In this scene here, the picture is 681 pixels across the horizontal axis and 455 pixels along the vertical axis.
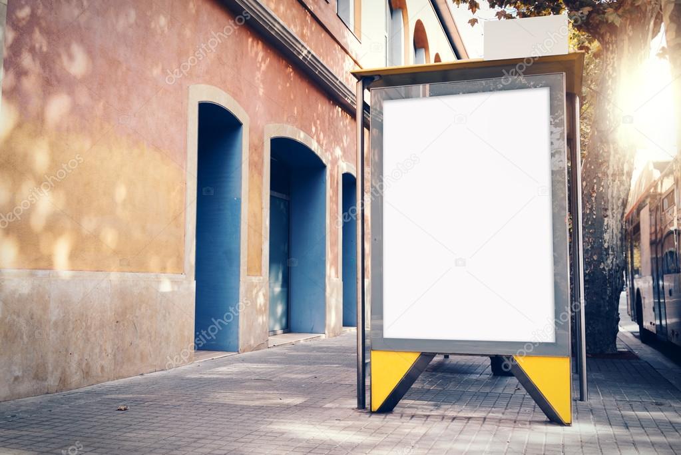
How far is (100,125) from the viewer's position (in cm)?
745

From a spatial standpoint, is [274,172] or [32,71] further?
[274,172]

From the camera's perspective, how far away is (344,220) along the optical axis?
16.9 m

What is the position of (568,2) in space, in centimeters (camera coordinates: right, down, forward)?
(368, -362, 1082)

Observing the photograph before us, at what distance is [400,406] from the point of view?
6.34 metres

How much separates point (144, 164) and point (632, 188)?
11572 mm

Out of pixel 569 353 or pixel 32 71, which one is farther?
pixel 32 71

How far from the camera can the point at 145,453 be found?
4.58 metres

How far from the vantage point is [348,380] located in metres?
7.94

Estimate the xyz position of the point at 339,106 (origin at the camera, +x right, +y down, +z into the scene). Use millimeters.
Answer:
(-31, -2802, 15625)

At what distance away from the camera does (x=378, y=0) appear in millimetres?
18391

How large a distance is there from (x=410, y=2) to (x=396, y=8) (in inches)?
31.2

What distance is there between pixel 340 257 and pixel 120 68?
8.05 metres

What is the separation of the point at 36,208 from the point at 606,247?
8.30 meters

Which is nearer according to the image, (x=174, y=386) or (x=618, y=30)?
(x=174, y=386)

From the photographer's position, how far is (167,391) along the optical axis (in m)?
7.02

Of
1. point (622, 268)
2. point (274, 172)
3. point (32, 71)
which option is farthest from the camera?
point (274, 172)

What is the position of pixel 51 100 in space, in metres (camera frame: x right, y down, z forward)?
(-2.91, -1.28, 6.77)

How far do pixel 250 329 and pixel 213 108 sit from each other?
3.54 metres

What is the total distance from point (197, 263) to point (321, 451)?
6541 millimetres

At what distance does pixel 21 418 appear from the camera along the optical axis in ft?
18.3

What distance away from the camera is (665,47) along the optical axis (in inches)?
464

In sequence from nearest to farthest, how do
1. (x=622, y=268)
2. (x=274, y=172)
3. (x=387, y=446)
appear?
(x=387, y=446)
(x=622, y=268)
(x=274, y=172)
